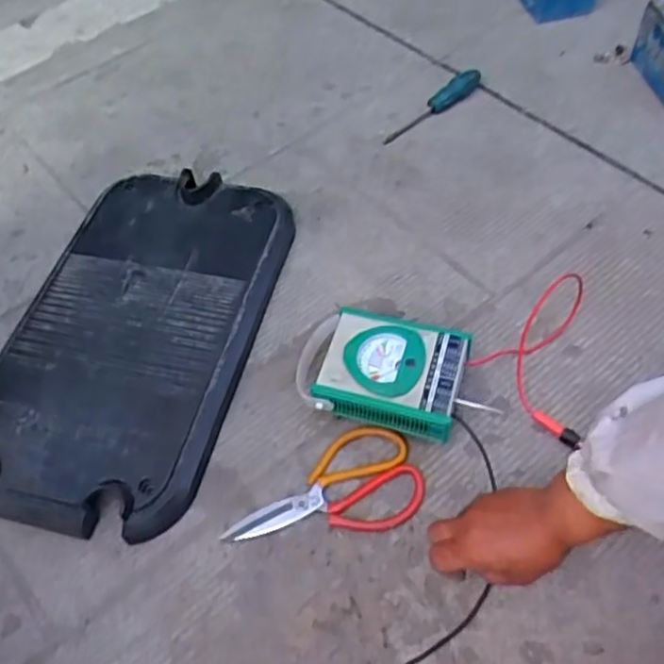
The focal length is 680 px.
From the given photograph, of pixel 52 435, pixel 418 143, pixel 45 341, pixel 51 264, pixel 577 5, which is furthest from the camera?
pixel 577 5

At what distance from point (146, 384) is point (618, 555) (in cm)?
49.6

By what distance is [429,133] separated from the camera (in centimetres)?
100.7

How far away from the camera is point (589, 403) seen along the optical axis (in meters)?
0.725

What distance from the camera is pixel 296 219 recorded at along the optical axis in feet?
2.970

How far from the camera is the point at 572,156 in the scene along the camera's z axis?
3.166 feet

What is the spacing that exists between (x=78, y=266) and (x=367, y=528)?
1.556 feet

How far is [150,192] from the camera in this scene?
0.888 meters

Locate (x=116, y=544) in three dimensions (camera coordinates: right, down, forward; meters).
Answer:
(-0.210, 0.207, 0.663)

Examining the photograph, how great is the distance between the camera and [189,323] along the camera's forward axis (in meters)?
0.772

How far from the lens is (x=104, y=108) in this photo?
111.4 cm

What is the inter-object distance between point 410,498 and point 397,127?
57.1 cm

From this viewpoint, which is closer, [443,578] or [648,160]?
[443,578]

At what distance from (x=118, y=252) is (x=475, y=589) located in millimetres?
562

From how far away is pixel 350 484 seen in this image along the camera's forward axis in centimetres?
68.9

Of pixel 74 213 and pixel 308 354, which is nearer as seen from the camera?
pixel 308 354

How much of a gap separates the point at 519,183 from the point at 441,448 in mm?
425

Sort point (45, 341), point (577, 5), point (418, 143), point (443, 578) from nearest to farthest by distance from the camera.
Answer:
point (443, 578)
point (45, 341)
point (418, 143)
point (577, 5)

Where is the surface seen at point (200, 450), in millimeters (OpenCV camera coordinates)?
(-137, 123, 709)

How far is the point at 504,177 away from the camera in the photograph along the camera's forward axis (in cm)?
94.3

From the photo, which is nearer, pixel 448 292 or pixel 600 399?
pixel 600 399

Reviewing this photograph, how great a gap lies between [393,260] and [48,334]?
41.9 centimetres

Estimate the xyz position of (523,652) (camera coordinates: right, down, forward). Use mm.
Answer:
(169, 282, 598)
